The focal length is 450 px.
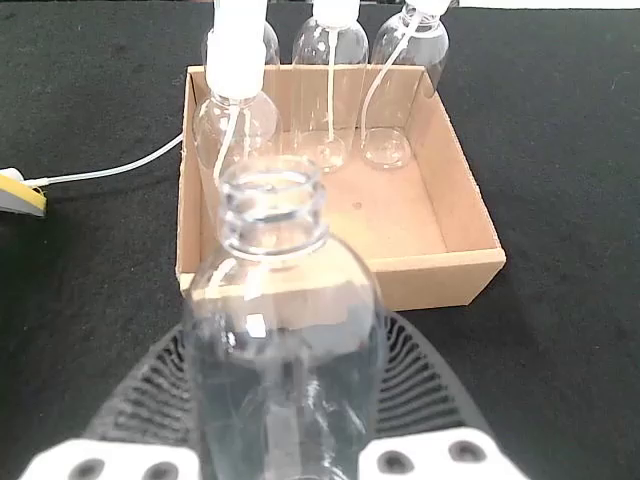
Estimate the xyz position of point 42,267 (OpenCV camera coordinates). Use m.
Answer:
(-0.145, 0.017, 0.244)

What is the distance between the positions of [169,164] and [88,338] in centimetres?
11.1

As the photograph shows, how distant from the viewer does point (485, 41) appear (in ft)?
1.223

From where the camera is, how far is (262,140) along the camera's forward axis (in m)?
0.199

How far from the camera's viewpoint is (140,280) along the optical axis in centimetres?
24.2

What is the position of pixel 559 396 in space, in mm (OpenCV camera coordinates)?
(122, 80, 227)

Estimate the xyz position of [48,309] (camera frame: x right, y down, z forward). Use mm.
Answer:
(-135, 38, 232)

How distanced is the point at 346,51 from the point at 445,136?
0.245 feet

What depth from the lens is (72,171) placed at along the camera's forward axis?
0.274m

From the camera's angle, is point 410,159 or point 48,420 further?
point 410,159

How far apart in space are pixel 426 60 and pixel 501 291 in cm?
13.4

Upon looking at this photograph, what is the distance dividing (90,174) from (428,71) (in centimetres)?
20.6

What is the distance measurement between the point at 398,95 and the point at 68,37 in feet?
0.790

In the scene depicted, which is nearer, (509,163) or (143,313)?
(143,313)

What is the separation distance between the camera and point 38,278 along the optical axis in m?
0.240

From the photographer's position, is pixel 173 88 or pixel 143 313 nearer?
pixel 143 313

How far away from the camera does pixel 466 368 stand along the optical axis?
23.2cm

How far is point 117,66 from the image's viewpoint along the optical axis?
0.315 meters

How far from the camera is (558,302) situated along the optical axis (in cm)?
25.4

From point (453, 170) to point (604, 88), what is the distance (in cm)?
19.4

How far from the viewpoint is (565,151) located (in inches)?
12.40
